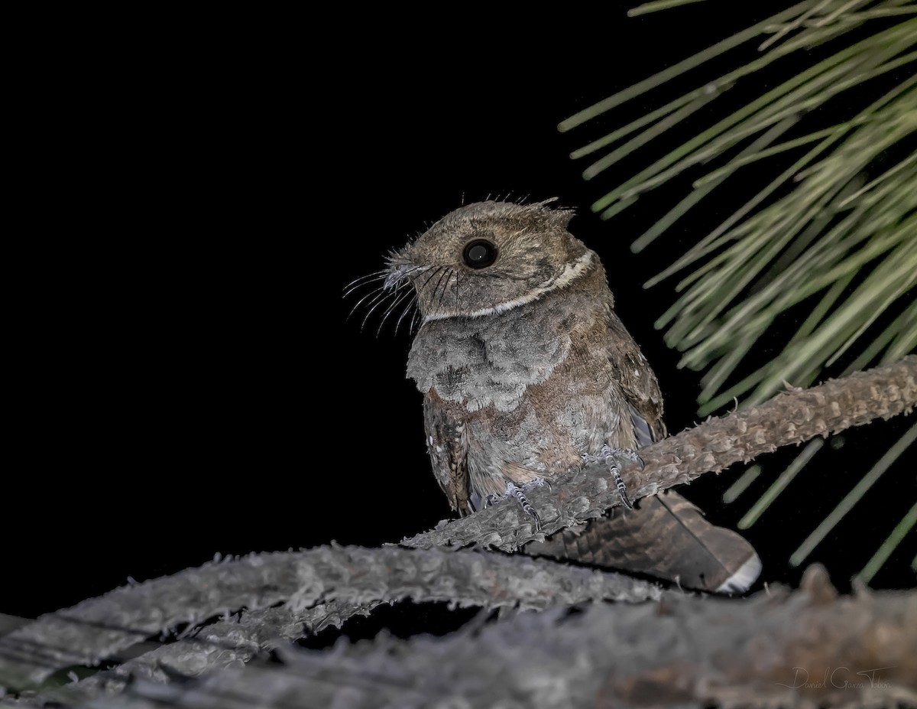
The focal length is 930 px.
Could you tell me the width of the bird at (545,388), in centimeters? 8.3
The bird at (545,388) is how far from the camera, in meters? 0.317
